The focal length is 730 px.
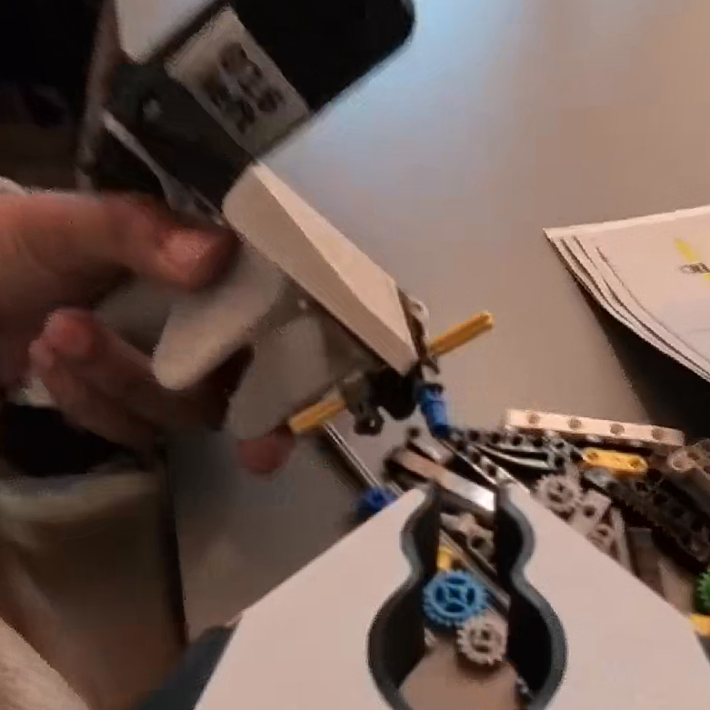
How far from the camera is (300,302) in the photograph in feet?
0.635

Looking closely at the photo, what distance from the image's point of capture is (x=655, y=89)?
0.483 meters

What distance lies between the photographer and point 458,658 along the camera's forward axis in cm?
21.2

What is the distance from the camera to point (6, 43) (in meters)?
0.990
